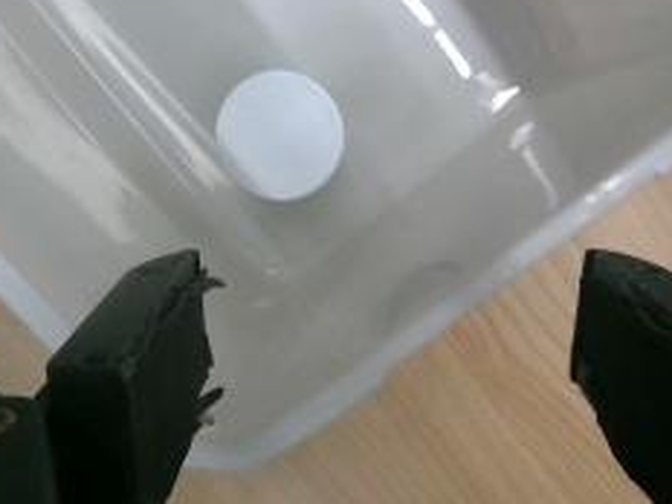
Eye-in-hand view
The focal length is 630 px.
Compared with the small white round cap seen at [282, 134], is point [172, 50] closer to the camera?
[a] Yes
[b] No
[b]
